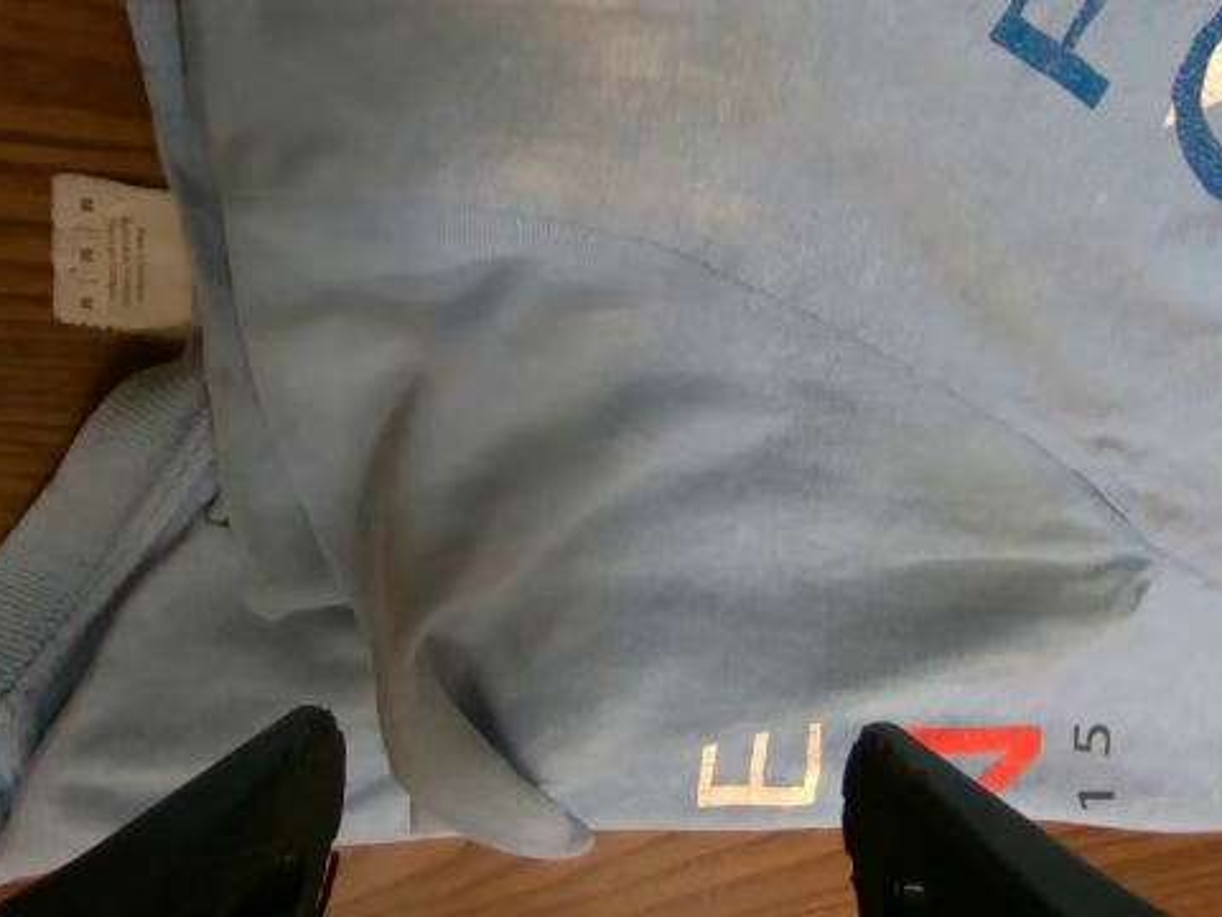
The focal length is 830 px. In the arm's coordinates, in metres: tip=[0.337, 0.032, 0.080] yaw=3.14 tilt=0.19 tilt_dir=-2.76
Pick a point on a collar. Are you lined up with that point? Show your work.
Collar: pixel (26, 625)
Spot straight below the gripper: (528, 476)
Error right in the image ≈ -0.102 m
Error up in the image ≈ -0.028 m
Image right, in the arm's axes = (cos(yaw), sin(yaw)) = (cos(3.14), sin(3.14)) = (-1.000, 0.002)
Image up, in the arm's axes = (-sin(yaw), cos(yaw)) = (-0.002, -1.000)
Move = error right · image right + error up · image up = -0.102 · (-1.000, 0.002) + (-0.028) · (-0.002, -1.000) = (0.102, 0.028) m
Goal = tip + move = (0.337, 0.032) + (0.102, 0.028) = (0.439, 0.060) m
Distance to move = √(0.102² + 0.028²) = 0.106 m
Lined up (within 0.02 m)? 0.106 ≥ 0.02, so no
